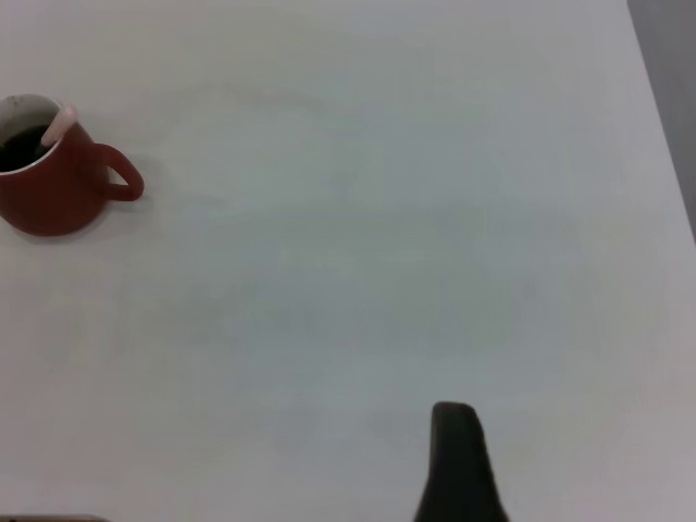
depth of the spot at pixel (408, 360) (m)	0.510
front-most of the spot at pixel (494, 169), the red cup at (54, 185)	red cup at (54, 185)
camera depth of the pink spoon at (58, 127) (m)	0.492
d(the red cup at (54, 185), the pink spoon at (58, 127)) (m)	0.045
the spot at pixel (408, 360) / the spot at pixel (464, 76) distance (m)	0.302
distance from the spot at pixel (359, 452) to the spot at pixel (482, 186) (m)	0.258
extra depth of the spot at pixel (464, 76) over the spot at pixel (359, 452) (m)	0.173
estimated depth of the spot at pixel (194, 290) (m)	0.540
